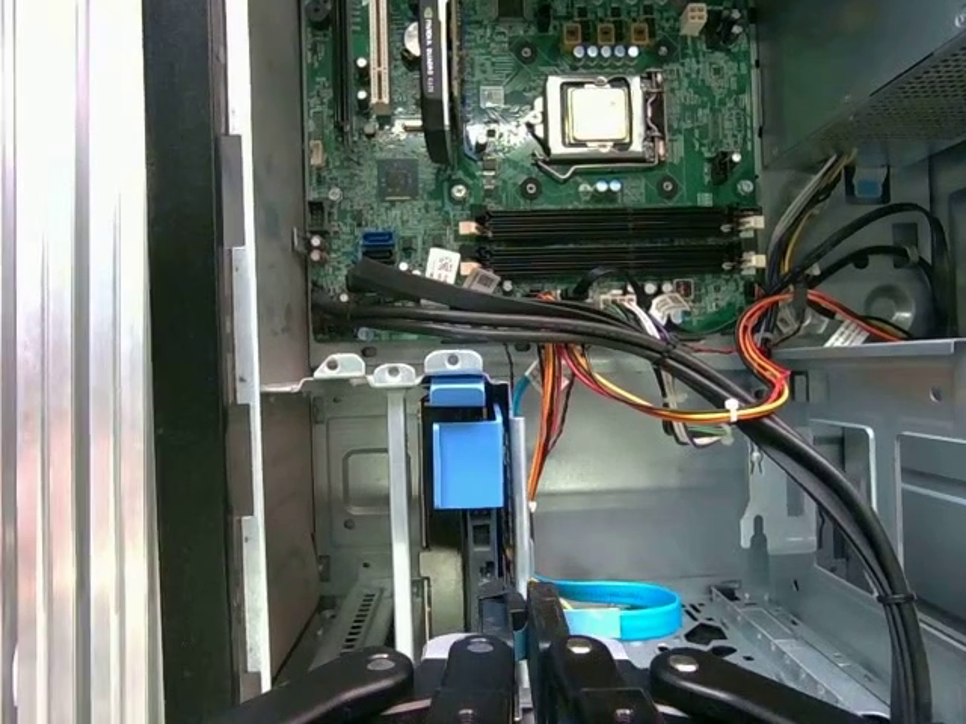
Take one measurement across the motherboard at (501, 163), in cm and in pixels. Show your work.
Actual size ≈ 24.4 cm
Opposite edges: (307, 163), (755, 163)
Size in the image = 755 - 307 = 448 px
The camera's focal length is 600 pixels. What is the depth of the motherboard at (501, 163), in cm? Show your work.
Distance = focal length · actual size / size in the image = 600 · 24.4 / 448 = 32.7 cm
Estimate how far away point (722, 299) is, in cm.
32.6
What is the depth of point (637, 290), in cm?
30.6
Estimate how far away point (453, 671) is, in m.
0.11
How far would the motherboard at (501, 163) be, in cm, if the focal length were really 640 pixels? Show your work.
Distance = focal length · actual size / size in the image = 640 · 24.4 / 448 = 34.9 cm
